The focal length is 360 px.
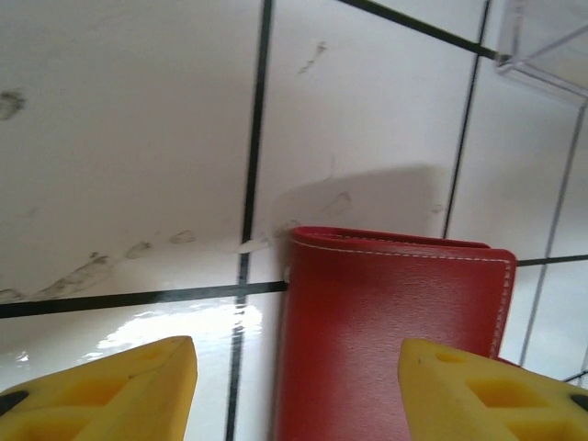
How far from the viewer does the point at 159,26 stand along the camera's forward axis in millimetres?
95

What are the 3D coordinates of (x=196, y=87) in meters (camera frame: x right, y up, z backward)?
(-0.027, 0.038, -0.103)

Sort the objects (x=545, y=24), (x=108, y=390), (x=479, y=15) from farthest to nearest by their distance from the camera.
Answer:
(x=545, y=24)
(x=479, y=15)
(x=108, y=390)

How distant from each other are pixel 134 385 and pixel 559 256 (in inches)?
10.13

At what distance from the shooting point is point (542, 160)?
0.647 feet

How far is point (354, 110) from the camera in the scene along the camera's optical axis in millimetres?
131

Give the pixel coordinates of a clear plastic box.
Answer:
(542, 38)

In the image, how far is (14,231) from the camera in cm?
8.9

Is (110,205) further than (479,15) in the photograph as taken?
No

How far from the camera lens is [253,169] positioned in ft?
0.38

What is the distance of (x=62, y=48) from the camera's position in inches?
3.40

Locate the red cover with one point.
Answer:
(395,341)

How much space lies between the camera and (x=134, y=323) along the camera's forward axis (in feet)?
0.36

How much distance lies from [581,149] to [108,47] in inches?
9.88

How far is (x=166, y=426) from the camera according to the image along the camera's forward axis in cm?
7.5

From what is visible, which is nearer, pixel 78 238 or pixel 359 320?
pixel 78 238

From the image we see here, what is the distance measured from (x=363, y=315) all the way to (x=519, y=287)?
0.15 metres

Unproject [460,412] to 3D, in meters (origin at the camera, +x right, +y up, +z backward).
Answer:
(0.028, -0.032, -0.060)

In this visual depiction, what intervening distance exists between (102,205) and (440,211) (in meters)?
0.14
